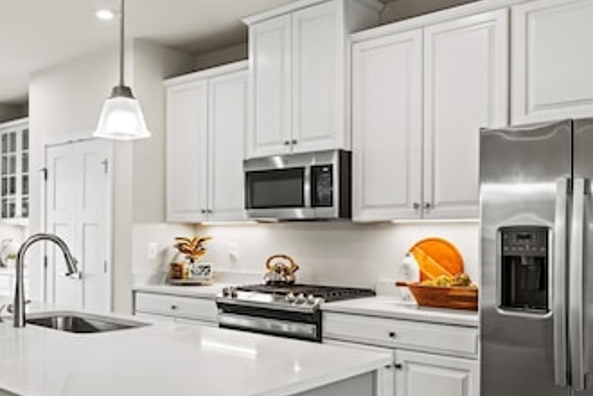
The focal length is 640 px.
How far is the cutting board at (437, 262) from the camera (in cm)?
356.1
